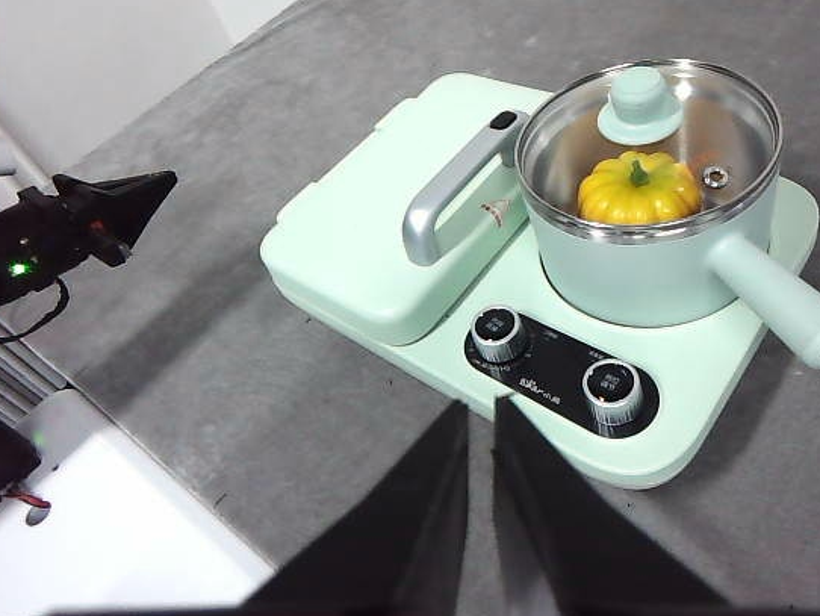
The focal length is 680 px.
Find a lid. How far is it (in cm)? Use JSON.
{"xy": [649, 126], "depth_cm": 39.4}
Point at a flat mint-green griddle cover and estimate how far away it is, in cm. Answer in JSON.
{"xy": [374, 221], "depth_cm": 51.3}
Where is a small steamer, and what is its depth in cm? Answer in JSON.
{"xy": [649, 276], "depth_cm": 39.4}
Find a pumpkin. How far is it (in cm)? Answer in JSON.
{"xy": [640, 192], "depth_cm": 43.9}
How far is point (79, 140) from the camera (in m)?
1.483
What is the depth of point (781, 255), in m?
0.445
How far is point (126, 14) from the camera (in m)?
1.459
